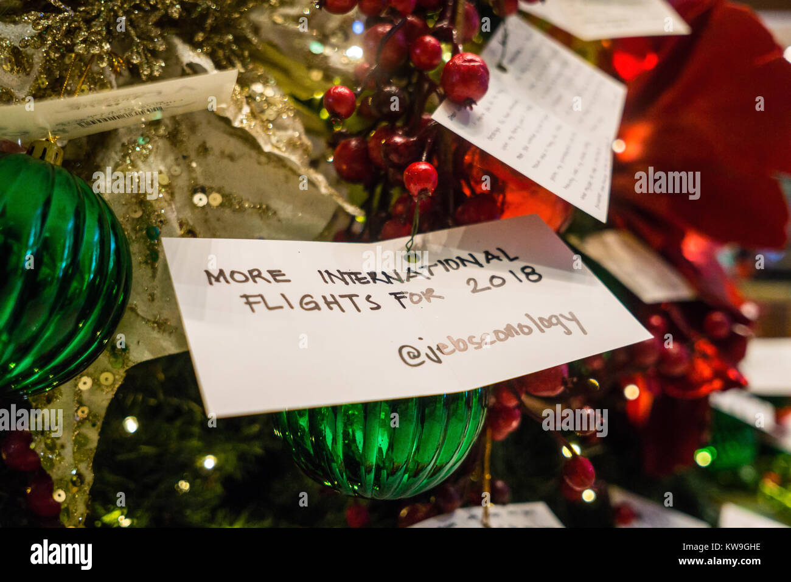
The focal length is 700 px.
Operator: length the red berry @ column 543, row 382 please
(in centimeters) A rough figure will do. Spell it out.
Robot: two centimetres
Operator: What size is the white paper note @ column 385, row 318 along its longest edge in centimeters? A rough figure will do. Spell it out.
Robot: fourteen centimetres
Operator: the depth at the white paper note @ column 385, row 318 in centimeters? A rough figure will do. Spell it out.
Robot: twenty-two centimetres
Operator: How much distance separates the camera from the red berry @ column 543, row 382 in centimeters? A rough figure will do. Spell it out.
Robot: twenty-seven centimetres
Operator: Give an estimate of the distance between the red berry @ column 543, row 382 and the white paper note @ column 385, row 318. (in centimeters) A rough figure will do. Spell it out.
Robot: eight centimetres
